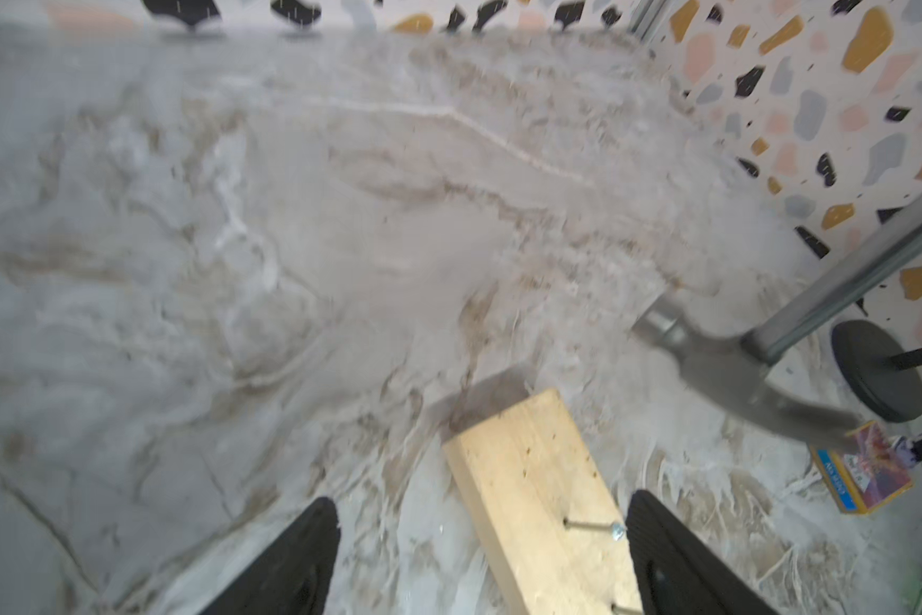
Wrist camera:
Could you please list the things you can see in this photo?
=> I can see a hammer, a wooden block with nails in it, a small colourful box-like item, a round black object, a marbled surface, a terrazzo-patterned backdrop and two dark gripper fingers.
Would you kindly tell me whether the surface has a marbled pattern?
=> Yes, the surface has a grey and brown marbled pattern.
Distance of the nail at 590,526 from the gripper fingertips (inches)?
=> ~6.1 inches
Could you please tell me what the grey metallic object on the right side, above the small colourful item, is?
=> It is a claw hammer.
